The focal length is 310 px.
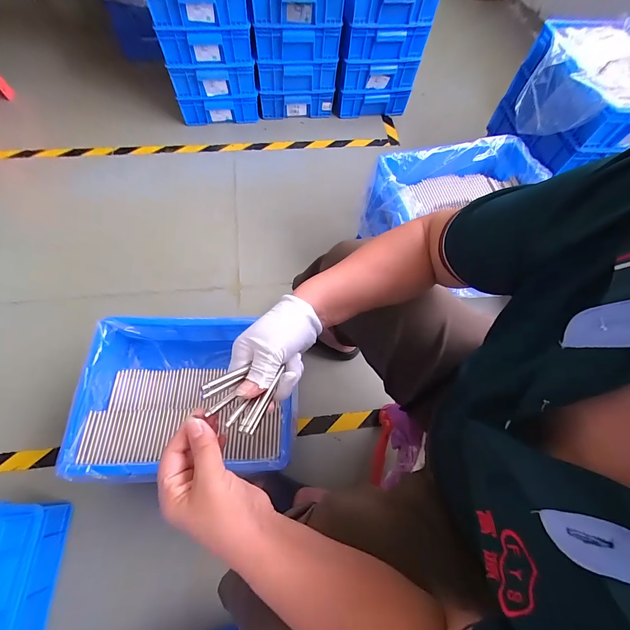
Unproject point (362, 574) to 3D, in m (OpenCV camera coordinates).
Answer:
(0.041, 0.224, 0.271)

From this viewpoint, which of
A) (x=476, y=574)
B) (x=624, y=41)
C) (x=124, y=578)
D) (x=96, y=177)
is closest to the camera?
(x=476, y=574)

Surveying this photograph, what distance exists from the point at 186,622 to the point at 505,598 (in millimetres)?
867

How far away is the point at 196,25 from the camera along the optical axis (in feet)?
3.010

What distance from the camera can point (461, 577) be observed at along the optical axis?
32.4 centimetres

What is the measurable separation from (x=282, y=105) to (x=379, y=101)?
1.276 ft

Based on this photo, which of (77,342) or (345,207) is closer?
(77,342)

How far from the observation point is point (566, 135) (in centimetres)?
80.8

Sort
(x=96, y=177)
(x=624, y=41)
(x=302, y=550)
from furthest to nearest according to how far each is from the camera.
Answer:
1. (x=96, y=177)
2. (x=624, y=41)
3. (x=302, y=550)

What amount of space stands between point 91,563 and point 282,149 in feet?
4.463

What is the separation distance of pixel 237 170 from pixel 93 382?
2.904ft

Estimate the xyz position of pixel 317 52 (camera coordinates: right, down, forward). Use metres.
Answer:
(0.008, -0.894, 1.068)

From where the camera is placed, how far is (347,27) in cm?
101.5

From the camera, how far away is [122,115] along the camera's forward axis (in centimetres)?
121.4

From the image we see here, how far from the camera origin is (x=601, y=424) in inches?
7.26

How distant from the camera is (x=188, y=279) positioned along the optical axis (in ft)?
3.247

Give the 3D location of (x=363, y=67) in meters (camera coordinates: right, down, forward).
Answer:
(0.174, -0.895, 1.130)

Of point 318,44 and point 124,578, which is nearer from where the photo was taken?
point 124,578

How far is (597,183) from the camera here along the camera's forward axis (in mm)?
214

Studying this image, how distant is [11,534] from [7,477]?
0.745 feet

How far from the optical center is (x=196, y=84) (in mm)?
1074

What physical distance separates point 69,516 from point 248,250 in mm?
883
